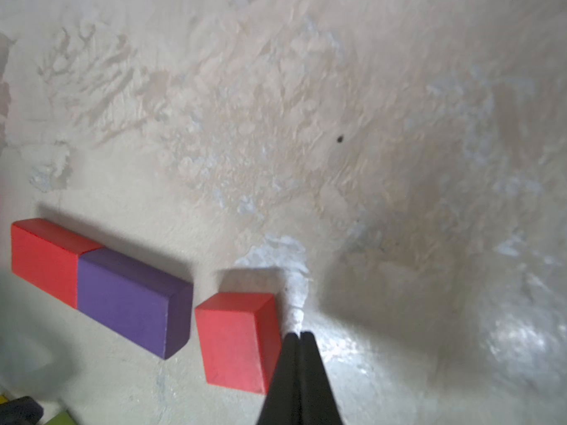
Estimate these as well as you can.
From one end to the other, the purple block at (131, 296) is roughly 6.4 cm.
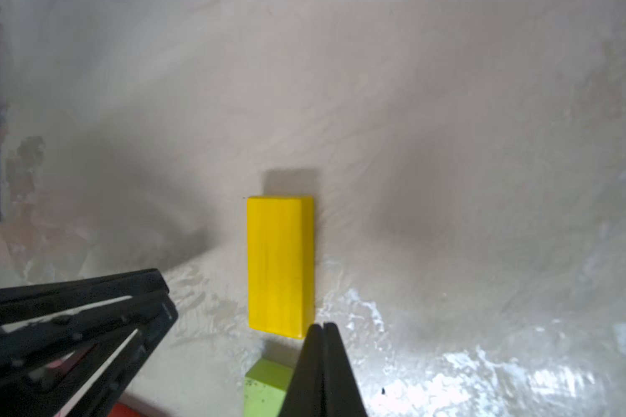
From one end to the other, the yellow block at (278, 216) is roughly 6.1 cm.
